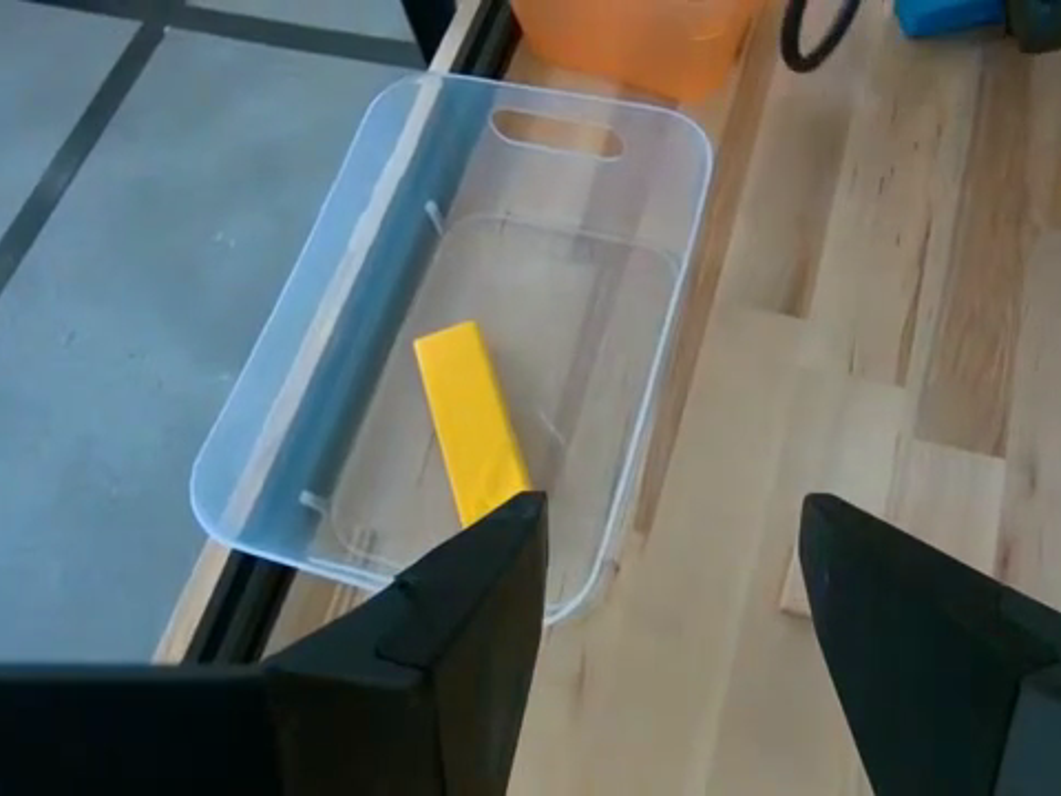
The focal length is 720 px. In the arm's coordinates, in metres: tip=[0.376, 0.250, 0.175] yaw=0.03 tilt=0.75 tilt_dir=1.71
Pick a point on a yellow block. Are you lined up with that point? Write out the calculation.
Yellow block: at (476, 434)
Spot straight below the gripper: (700, 635)
Error right in the image ≈ -0.088 m
Error up in the image ≈ 0.079 m
Image right, in the arm's axes = (cos(yaw), sin(yaw)) = (cos(0.03), sin(0.03)) = (1.000, 0.030)
Image up, in the arm's axes = (-sin(yaw), cos(yaw)) = (-0.030, 1.000)
Move = error right * image right + error up * image up = -0.088 * (1.000, 0.030) + 0.079 * (-0.030, 1.000) = (-0.090, 0.076) m
New position = tip + move = (0.376, 0.250) + (-0.090, 0.076) = (0.286, 0.326) m
Length of the move = sqrt((-0.090)^2 + 0.076^2) = 0.118 m
Lined up (within 0.02 m)? 0.118 >= 0.02, so no
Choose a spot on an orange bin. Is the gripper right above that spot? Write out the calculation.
Orange bin: at (657, 45)
Spot straight below the gripper: (700, 635)
Error right in the image ≈ -0.007 m
Error up in the image ≈ 0.270 m
Image right, in the arm's axes = (cos(yaw), sin(yaw)) = (cos(0.03), sin(0.03)) = (1.000, 0.030)
Image up, in the arm's axes = (-sin(yaw), cos(yaw)) = (-0.030, 1.000)
Move = error right * image right + error up * image up = -0.007 * (1.000, 0.030) + 0.270 * (-0.030, 1.000) = (-0.015, 0.270) m
New position = tip + move = (0.376, 0.250) + (-0.015, 0.270) = (0.361, 0.520) m
Length of the move = sqrt((-0.015)^2 + 0.270^2) = 0.270 m
Lined up (within 0.02 m)? 0.270 >= 0.02, so no
